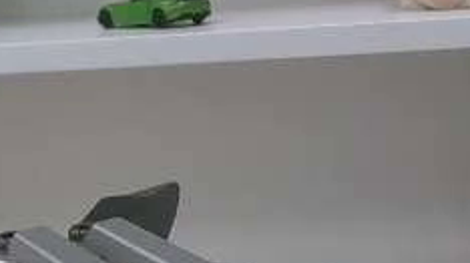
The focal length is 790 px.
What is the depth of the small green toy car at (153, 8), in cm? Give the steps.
Real size ≈ 7.6 cm
Endpoints: (98, 13), (210, 3)
Size in pixels = sqrt((210 - 98)^2 + (13 - 3)^2) = 112 px
Depth = focal length * real size / size in pixels = 790 * 7.6 / 112 = 53.6 cm
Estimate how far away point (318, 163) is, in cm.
70.7
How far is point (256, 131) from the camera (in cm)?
70.9
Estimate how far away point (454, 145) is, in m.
0.693
